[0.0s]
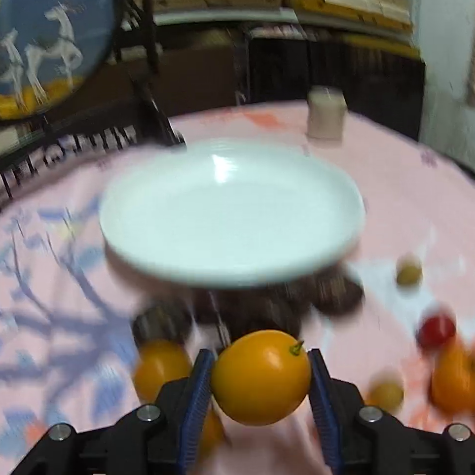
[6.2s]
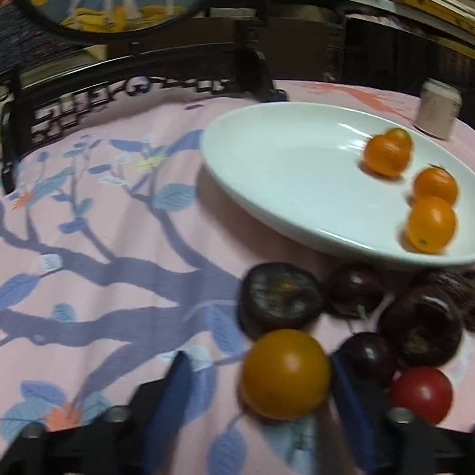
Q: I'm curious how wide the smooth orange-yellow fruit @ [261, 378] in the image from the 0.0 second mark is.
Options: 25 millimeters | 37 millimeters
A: 37 millimeters
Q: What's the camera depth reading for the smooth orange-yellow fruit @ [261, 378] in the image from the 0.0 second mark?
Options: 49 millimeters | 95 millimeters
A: 95 millimeters
